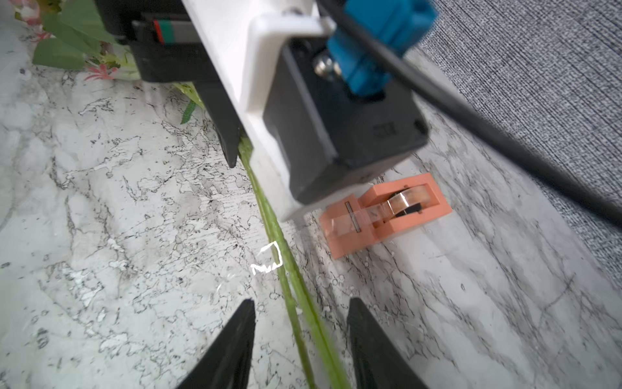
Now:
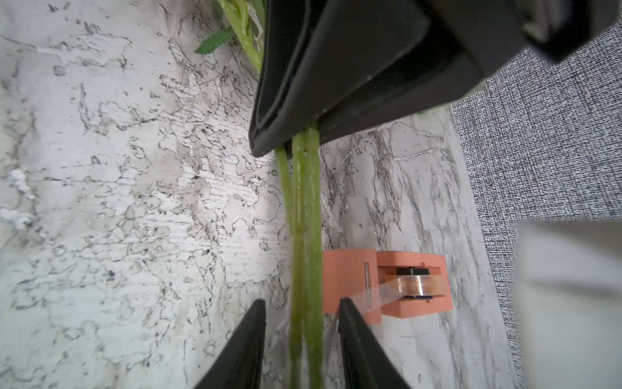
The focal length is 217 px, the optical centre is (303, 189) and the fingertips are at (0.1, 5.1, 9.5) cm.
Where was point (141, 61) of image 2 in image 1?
[150, 145]
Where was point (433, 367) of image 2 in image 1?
[476, 275]
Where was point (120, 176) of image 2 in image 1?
[164, 220]
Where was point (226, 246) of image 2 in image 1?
[248, 238]
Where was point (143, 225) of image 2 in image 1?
[188, 244]
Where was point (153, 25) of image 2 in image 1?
[148, 119]
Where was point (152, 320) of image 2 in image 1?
[215, 299]
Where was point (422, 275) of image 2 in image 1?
[404, 191]
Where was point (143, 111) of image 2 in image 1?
[162, 175]
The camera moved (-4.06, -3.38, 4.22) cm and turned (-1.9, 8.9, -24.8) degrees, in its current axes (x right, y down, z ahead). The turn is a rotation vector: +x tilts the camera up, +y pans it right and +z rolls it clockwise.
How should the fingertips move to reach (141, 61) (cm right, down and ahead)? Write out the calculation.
Match in image 1: (150, 145)
Lens distortion: small
With the camera's turn undone = (150, 145) rotated by (1.9, -8.9, 24.8) degrees = (132, 55)
Parallax in x = 132 - 141 = -9 px, too small to triangulate
Depth by eye ~ 15.3 cm
Right of the camera ~ -11.4 cm
Down from the camera ~ -8.4 cm
From the fingertips = (right, down, depth) - fingertips = (-11.4, -8.4, 15.3) - (0.1, 5.1, 9.5) = (-11.5, -13.5, 5.8) cm
Would closing now pinch that exact spot? no
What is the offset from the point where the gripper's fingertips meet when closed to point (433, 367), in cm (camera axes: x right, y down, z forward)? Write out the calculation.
Match in image 1: (476, 275)
Lens distortion: small, but non-square pixels can throw off triangulation
Depth by eye ~ 25.0 cm
Right of the camera ~ 15.0 cm
Down from the camera ~ 19.2 cm
From the fingertips = (right, down, depth) - fingertips = (15.0, 19.2, 25.0) - (0.1, 5.1, 9.5) = (14.9, 14.1, 15.5) cm
Would closing now pinch that exact spot? no
